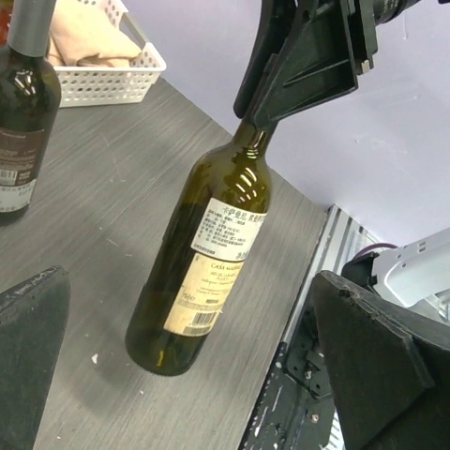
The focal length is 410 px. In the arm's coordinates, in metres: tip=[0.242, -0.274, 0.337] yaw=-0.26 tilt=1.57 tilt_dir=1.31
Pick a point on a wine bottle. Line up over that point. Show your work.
Wine bottle: at (16, 84)
Going straight down, the gripper lands at: (41, 447)
Error right in the picture ≈ -0.108 m
Error up in the picture ≈ 0.220 m
Picture right, in the arm's axes = (cos(yaw), sin(yaw)) = (cos(-0.26), sin(-0.26)) = (0.966, -0.257)
Picture up, in the arm's axes = (-sin(yaw), cos(yaw)) = (0.257, 0.966)
Move = error right × picture right + error up × picture up = -0.108 × (0.966, -0.257) + 0.220 × (0.257, 0.966) = (-0.048, 0.240) m
New position = tip + move = (0.242, -0.274) + (-0.048, 0.240) = (0.194, -0.034) m
Length of the move = √((-0.048)² + 0.240²) = 0.245 m
Lined up before moving (within 0.02 m)? 0.245 ≥ 0.02, so no
